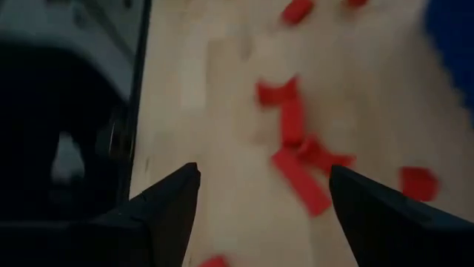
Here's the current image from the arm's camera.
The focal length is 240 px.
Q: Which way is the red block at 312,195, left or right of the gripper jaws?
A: right
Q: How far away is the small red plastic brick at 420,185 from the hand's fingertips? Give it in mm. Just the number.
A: 269
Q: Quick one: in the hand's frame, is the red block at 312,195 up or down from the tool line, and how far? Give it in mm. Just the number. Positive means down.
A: 116
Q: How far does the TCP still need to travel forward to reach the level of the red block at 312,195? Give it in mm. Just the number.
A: 151
